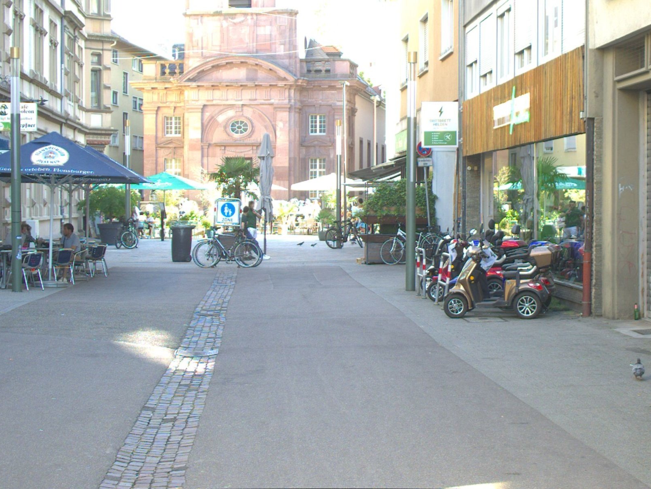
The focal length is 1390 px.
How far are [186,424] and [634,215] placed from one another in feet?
32.1

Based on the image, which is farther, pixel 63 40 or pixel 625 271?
pixel 63 40

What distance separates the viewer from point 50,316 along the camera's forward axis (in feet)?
66.7

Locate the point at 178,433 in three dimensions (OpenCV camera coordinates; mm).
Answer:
(-1083, 1378, 10243)

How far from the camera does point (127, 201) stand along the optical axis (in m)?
52.6

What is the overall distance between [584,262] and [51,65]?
26.2m

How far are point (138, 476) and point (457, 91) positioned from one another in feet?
88.2

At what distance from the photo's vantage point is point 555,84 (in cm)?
2224

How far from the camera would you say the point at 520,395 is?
12.0 meters

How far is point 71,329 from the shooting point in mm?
18133

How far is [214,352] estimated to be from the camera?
16576mm

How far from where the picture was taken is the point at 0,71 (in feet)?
112

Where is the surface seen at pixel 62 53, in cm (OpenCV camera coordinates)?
(-877, -630, 4647)

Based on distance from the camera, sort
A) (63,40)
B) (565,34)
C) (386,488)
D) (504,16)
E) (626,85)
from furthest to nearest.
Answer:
(63,40)
(504,16)
(565,34)
(626,85)
(386,488)

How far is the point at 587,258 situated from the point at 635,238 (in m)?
2.46

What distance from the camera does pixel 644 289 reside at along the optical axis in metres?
18.8

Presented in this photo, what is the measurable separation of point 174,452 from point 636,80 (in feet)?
35.6

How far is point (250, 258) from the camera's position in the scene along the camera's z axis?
3657 centimetres

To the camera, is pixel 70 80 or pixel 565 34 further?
pixel 70 80

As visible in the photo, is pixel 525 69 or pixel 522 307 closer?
pixel 522 307

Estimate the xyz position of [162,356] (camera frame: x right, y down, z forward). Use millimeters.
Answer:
(-1833, 1246, 15693)

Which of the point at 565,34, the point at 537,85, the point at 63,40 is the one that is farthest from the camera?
the point at 63,40

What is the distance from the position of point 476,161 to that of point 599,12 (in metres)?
11.9
